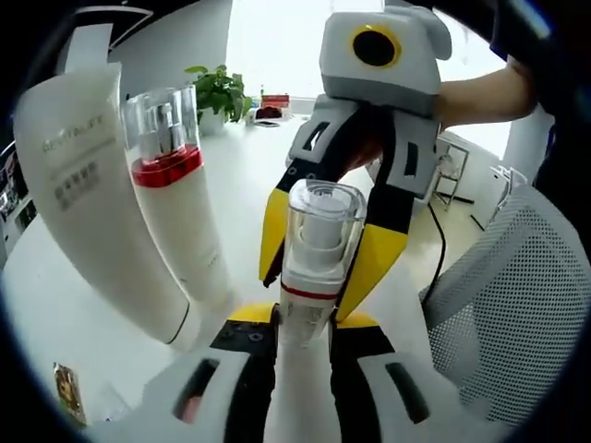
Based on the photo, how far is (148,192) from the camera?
3.01 inches

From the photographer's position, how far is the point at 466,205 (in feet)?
7.181

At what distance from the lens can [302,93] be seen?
191.2 cm

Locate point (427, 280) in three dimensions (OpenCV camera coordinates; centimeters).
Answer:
(92.6, 43.1, 115.1)

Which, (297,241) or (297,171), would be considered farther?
(297,171)

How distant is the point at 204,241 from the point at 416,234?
6.015 feet

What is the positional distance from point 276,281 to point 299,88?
2316mm

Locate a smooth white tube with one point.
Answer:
[98, 194]

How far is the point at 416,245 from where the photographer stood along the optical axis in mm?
1436

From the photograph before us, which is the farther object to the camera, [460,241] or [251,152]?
[460,241]

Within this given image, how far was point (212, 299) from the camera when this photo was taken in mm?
138

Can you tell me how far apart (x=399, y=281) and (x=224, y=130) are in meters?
0.922

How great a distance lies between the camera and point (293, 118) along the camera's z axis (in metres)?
1.227

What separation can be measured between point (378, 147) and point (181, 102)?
0.134 metres

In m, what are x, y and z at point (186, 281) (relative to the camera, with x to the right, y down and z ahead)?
(-0.080, 0.043, 0.117)

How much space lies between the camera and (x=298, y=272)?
0.075m

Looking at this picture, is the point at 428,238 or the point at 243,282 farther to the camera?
the point at 428,238

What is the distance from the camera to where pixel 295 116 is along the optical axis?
134.3cm
